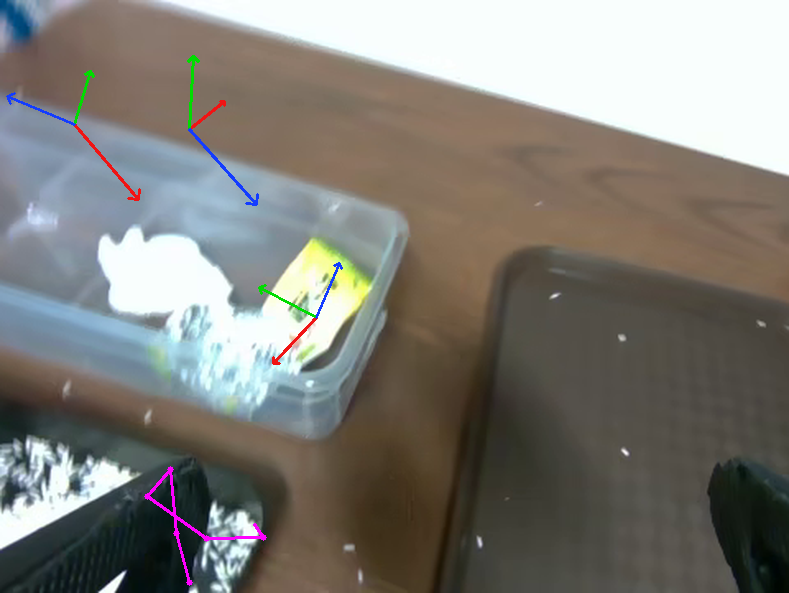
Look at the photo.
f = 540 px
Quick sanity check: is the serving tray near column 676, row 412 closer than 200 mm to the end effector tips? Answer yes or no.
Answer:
no
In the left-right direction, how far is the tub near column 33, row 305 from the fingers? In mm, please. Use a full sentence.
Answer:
Laterally, the tub near column 33, row 305 lies away from the gripper tips by 223 mm left.
